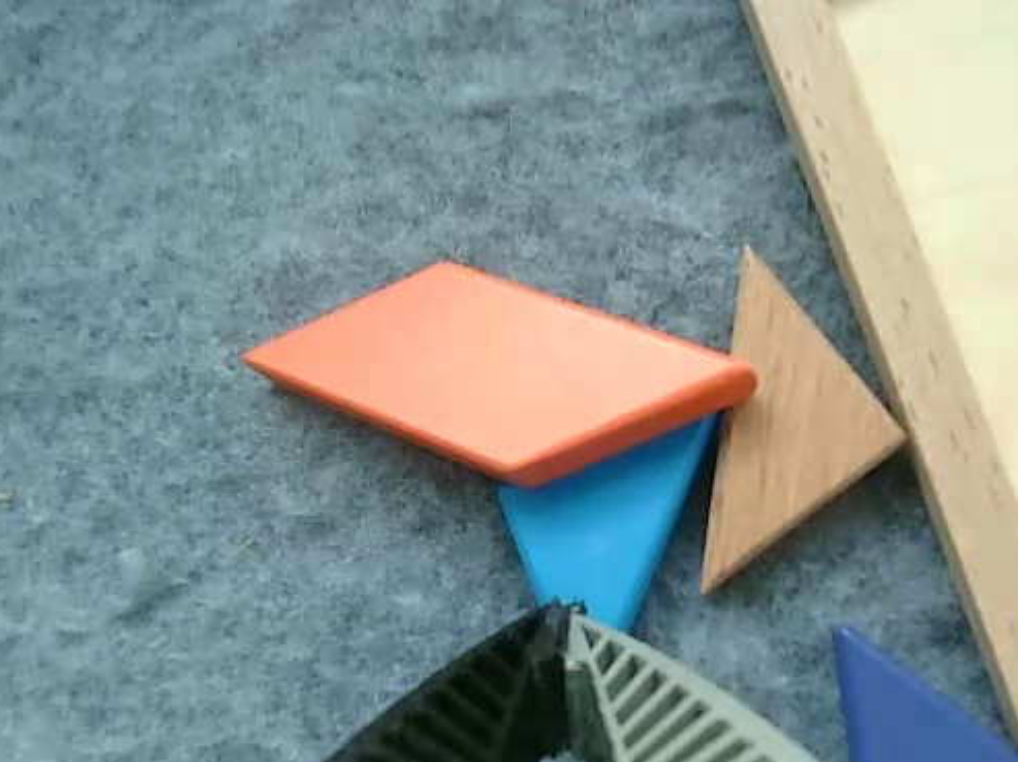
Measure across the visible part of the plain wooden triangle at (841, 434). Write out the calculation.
Actual span ≈ 2.3 cm
Opposite edges: (724, 419), (905, 443)
Apparent span = √((905 − 724)² + (443 − 419)²) = 183 px
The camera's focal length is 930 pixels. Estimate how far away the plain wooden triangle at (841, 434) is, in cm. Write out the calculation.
Distance from the camera = focal length × actual span ÷ apparent span = 930 × 2.3 ÷ 183 = 11.7 cm
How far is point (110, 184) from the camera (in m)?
0.149
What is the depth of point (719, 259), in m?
0.133
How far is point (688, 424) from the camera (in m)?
0.122
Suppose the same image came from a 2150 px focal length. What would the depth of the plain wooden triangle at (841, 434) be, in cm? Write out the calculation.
Distance from the camera = focal length × actual span ÷ apparent span = 2150 × 2.3 ÷ 183 = 27.0 cm
